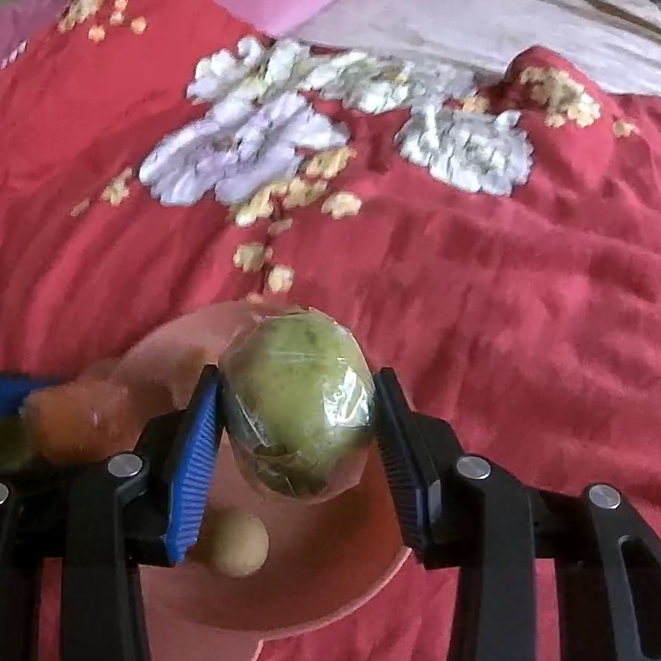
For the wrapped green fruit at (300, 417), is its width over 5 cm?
no
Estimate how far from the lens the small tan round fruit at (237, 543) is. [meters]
around 0.137 m
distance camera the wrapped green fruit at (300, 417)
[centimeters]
around 9.6 cm
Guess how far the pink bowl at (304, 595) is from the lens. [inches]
around 4.9 in
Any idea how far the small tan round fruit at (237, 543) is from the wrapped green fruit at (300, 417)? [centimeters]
around 7.8 cm
